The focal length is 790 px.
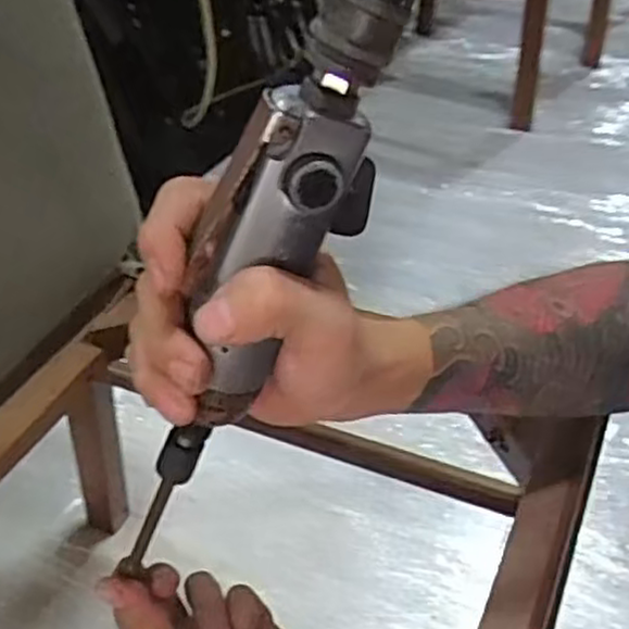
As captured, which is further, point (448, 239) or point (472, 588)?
point (448, 239)

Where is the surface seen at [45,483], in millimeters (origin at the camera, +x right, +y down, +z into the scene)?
(-328, 206, 940)

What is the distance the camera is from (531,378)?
394mm

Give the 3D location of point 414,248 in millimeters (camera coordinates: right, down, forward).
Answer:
(168, -113, 1363)

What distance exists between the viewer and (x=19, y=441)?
0.512 metres

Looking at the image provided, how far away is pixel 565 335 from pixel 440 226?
1027 mm

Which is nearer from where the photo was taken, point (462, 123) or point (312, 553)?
point (312, 553)

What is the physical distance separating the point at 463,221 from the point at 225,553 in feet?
2.596

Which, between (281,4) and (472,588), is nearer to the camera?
(472,588)

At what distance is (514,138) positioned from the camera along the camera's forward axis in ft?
5.389

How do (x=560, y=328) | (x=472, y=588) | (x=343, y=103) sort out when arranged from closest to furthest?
1. (x=343, y=103)
2. (x=560, y=328)
3. (x=472, y=588)

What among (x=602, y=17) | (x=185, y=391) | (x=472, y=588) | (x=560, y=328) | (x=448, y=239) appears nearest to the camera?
(x=185, y=391)

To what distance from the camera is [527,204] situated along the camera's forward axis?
4.871ft

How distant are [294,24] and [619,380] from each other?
2.576m

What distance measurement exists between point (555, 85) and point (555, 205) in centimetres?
58.1

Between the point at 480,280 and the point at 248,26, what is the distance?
1479 mm

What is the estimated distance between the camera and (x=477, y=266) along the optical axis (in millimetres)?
1350

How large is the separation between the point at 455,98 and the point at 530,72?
8.39 inches

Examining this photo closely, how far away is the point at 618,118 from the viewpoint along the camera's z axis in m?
1.725

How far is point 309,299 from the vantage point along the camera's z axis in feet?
0.896

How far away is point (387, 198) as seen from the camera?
145.0 cm

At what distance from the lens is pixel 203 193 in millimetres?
287

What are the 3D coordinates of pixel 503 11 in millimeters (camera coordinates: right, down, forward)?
(504, -814, 2175)
